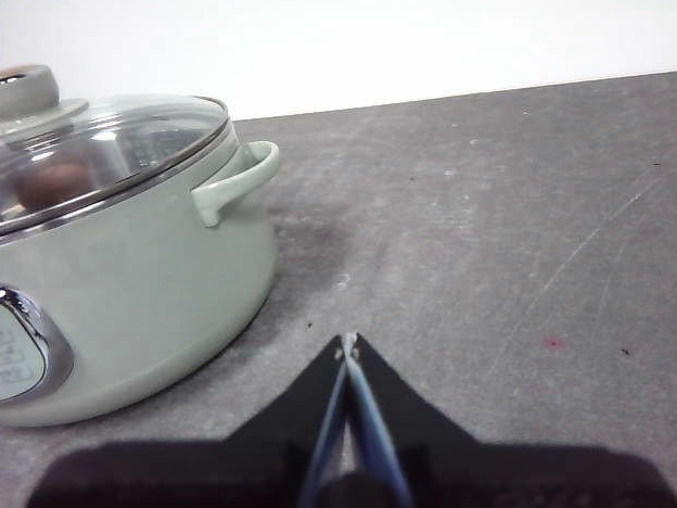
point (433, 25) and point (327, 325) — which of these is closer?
point (327, 325)

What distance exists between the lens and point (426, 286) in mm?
358

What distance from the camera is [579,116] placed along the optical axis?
567mm

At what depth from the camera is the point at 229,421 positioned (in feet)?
0.95

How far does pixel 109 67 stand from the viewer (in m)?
0.92

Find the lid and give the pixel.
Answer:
[102,145]

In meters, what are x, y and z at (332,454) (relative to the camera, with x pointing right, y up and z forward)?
(-0.001, -0.042, 0.104)

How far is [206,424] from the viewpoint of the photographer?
290 mm

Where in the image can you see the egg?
[50,181]

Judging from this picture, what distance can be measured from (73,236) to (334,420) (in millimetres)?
193

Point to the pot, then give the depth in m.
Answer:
[135,288], 0.264 m

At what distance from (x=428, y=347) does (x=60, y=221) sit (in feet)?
0.70

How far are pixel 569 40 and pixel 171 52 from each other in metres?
0.64

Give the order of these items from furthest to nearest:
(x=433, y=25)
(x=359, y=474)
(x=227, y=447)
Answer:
(x=433, y=25), (x=359, y=474), (x=227, y=447)

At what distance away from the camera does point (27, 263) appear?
23.6 centimetres

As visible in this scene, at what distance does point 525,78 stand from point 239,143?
0.53 metres

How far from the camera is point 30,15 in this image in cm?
90.4

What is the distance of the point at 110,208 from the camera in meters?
0.25

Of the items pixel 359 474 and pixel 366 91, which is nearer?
pixel 359 474

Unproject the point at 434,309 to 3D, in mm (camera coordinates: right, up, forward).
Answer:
(66, -38, 333)
